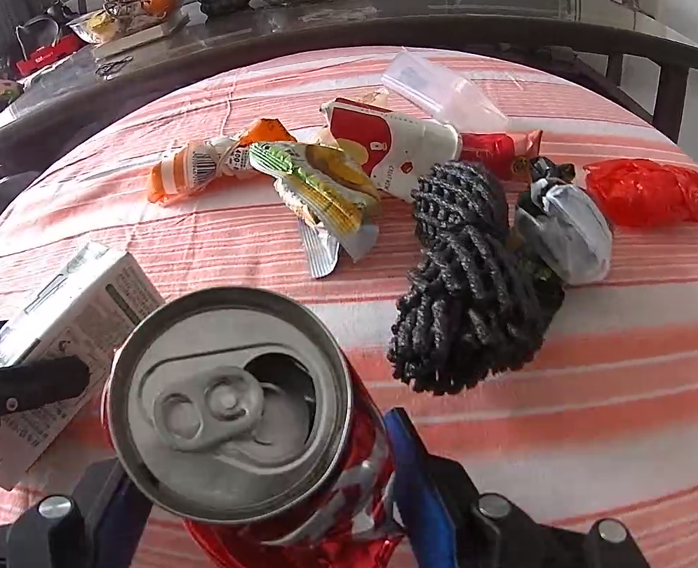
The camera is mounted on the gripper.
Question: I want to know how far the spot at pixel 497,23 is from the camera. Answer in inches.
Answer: about 19.3 in

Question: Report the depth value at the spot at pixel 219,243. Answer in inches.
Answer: about 9.8 in

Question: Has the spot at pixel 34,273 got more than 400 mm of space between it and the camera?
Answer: no

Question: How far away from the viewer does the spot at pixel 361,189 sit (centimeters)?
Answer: about 21.2 cm

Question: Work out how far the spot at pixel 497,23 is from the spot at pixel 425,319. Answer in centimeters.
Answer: about 54.5 cm

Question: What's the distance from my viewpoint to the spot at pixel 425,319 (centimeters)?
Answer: about 13.3 cm

